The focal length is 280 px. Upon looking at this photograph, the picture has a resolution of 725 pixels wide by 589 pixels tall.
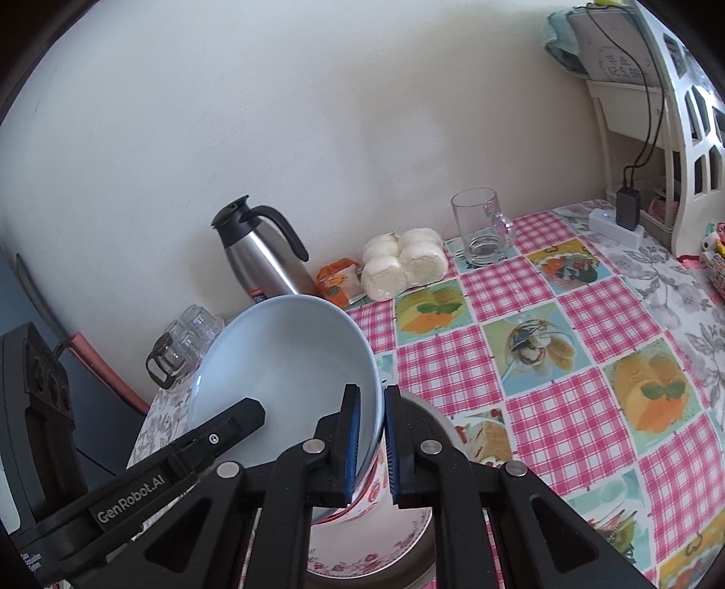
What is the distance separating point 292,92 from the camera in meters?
0.391

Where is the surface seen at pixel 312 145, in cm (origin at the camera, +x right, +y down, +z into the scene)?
(-11.0, -34.7, 46.8)

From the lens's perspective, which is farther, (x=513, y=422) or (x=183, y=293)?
(x=183, y=293)

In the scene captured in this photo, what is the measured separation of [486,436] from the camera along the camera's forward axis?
25.4 centimetres

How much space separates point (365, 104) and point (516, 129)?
12.11 inches

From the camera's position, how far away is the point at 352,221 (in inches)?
22.61

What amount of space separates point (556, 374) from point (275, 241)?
48.9 centimetres

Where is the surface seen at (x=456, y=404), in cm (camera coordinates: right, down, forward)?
(10.1, 9.7, 29.7)

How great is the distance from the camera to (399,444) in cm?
8.0

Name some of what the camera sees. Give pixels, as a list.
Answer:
- empty glass mug (483,226)

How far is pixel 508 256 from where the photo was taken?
437 millimetres

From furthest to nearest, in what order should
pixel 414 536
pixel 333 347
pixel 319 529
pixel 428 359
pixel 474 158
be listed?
1. pixel 474 158
2. pixel 428 359
3. pixel 319 529
4. pixel 414 536
5. pixel 333 347

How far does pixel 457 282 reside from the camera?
44.6 centimetres

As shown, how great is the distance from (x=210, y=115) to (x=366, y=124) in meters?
0.345

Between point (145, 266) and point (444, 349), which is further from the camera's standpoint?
point (145, 266)

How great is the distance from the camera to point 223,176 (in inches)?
19.80

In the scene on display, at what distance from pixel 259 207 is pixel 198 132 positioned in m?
0.294

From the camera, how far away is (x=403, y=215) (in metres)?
0.561
